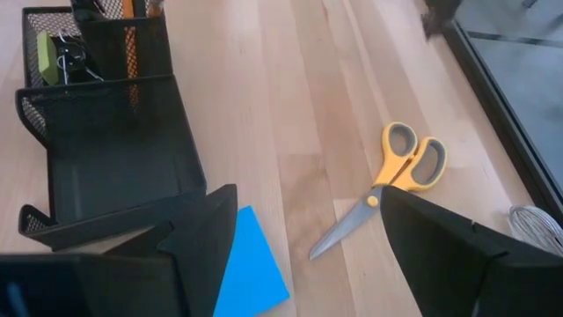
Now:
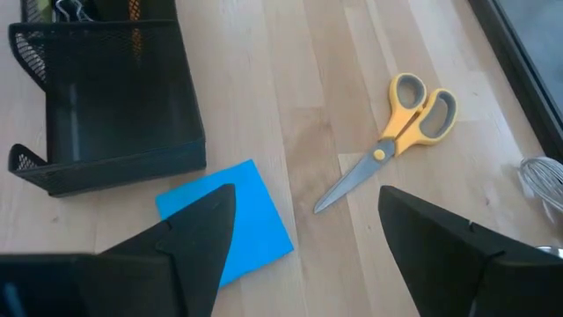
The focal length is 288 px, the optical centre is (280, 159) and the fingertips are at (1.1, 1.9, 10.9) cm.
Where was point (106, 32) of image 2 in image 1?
[104, 90]
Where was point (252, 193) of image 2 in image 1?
[249, 238]
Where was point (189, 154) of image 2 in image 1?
[189, 204]
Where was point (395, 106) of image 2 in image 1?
[387, 153]
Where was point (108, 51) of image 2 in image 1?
[106, 107]
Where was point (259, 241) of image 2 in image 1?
[255, 288]
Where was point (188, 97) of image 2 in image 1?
[188, 147]
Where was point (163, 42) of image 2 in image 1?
[159, 96]
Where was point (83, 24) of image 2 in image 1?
[82, 85]
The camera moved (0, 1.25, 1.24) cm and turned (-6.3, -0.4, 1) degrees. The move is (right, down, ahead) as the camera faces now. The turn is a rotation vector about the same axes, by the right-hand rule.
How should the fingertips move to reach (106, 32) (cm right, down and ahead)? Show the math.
In image 1: (104, 90)
Lens distortion: too large to triangulate
Estimated depth ~ 20.2 cm
Right of the camera ~ -12.4 cm
Down from the camera ~ -9.0 cm
Offset = (right, down, depth) - fingertips = (-12.4, -9.0, 20.2) - (1.1, 1.9, 10.9) = (-13.5, -10.9, 9.3) cm
Is that point where the fingertips would close? no
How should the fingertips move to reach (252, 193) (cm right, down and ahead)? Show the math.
In image 1: (249, 238)
Lens distortion: small, but the shift is too small to rely on once the turn is undone
Estimated depth ~ 21.3 cm
Right of the camera = (x - centre x) * depth / focal length = (252 - 280) * 21.3 / 288 = -2.1 cm
Down from the camera = (y - centre y) * depth / focal length = (193 - 159) * 21.3 / 288 = 2.5 cm
Offset = (right, down, depth) - fingertips = (-2.1, 2.5, 21.3) - (1.1, 1.9, 10.9) = (-3.2, 0.6, 10.4) cm
Is that point where the fingertips would close? no
